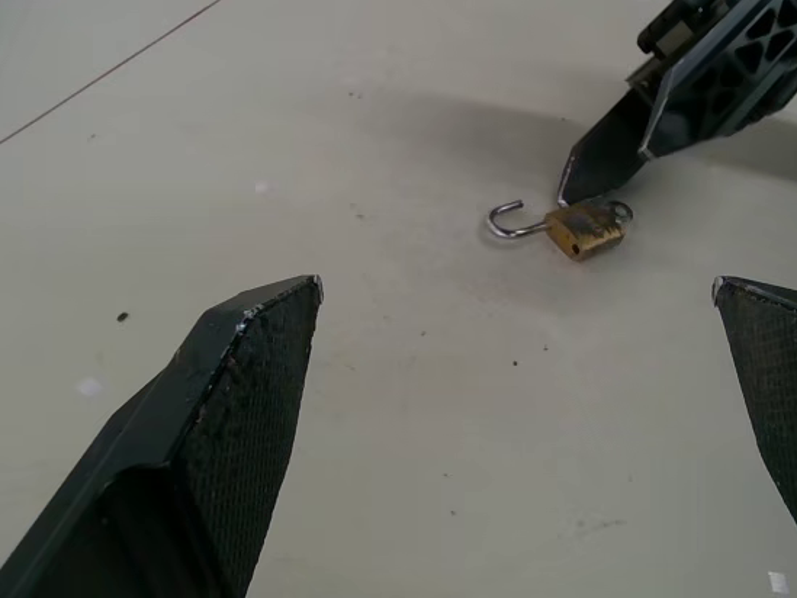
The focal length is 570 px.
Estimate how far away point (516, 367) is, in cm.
17.0
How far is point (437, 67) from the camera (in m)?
0.287
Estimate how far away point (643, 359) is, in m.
0.178
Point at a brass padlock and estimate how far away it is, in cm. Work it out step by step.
Position in the image: (585, 228)
Edge pixels: (491, 231), (626, 229)
Size in the image = sqrt((626 - 491)^2 + (231 - 229)^2) = 135 px
Actual size: about 5.3 cm
Distance = focal length * actual size / size in the image = 570 * 5.3 / 135 = 22.4 cm
